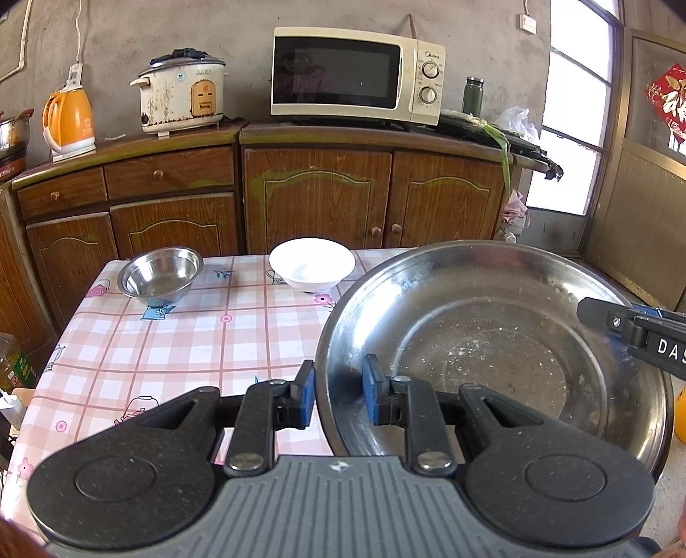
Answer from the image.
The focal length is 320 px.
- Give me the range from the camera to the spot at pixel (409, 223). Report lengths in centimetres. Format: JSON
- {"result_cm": 86.9}
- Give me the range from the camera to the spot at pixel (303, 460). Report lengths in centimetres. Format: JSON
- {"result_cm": 6.1}
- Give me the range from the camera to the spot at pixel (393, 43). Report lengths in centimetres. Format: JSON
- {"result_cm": 64.0}
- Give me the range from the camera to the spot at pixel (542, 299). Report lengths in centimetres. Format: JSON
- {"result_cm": 19.9}
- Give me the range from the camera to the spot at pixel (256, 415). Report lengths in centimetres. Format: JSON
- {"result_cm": 7.8}
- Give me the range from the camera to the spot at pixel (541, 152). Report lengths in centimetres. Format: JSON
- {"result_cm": 95.7}
